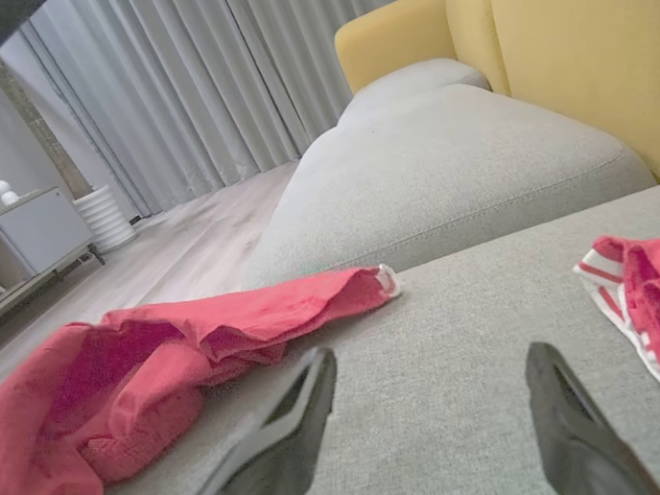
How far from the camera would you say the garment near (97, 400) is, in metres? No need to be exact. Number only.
0.30
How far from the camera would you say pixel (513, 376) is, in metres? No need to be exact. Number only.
0.21
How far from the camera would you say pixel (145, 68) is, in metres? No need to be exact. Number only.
3.62
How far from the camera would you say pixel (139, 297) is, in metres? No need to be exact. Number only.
2.08
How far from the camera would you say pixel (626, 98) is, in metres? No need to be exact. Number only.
0.58
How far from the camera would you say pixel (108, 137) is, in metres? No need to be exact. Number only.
3.82
